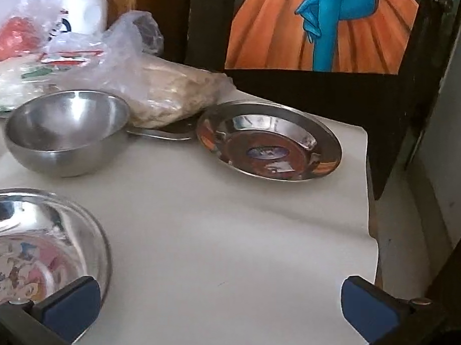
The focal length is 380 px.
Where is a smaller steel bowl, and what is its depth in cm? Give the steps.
Pixel: (262, 140)
Opposite edges: (197, 125), (341, 157)
Span in the image = sqrt((341 - 197)^2 + (157 - 125)^2) = 148 px
True span: about 15.7 cm
Distance = focal length * true span / span in the image = 380 * 15.7 / 148 = 40.3 cm
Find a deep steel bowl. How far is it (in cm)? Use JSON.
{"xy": [65, 133], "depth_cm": 35.5}
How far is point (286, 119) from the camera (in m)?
0.45
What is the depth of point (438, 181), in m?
1.30
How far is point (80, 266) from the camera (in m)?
0.23
